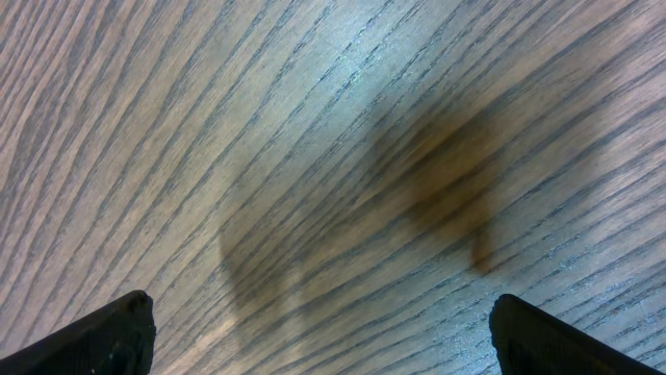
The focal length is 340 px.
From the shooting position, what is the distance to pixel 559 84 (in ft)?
0.308

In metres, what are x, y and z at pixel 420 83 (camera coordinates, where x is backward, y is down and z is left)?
(-0.103, -0.031, -0.028)

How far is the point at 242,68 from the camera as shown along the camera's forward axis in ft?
0.378

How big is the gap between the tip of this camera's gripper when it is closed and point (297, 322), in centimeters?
4.3

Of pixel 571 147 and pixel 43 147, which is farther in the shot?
pixel 43 147

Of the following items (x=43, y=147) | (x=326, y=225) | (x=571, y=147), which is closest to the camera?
(x=571, y=147)

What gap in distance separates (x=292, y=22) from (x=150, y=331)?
0.331 ft

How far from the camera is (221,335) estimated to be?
0.142 m

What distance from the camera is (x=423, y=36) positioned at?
100 mm

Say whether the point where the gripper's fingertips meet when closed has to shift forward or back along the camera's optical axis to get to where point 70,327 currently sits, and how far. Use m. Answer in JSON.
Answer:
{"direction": "back", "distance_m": 0.026}

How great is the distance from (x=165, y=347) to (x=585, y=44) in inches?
7.54

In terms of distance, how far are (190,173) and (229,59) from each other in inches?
1.76

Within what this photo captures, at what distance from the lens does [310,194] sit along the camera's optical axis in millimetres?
119

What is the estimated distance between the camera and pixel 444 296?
4.53 inches

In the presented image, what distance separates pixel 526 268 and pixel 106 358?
0.385 feet

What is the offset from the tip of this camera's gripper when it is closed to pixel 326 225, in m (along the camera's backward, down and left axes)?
(-0.025, -0.021, 0.001)

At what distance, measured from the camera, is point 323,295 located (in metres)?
0.126

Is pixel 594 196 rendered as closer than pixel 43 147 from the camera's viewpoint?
Yes

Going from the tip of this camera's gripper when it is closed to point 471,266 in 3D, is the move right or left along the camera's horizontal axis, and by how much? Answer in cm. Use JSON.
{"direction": "right", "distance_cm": 4.7}

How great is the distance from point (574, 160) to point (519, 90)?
2.6 cm

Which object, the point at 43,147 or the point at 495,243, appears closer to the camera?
the point at 495,243

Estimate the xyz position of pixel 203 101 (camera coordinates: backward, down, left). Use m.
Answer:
(-0.121, -0.030, 0.046)

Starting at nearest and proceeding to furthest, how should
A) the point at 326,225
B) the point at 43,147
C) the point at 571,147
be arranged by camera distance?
the point at 571,147
the point at 326,225
the point at 43,147

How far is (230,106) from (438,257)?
0.291ft

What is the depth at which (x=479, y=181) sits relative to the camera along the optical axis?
10.5 cm

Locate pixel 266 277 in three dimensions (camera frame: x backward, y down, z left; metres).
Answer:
(-0.131, 0.035, 0.024)

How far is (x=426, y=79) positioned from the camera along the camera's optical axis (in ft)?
0.335
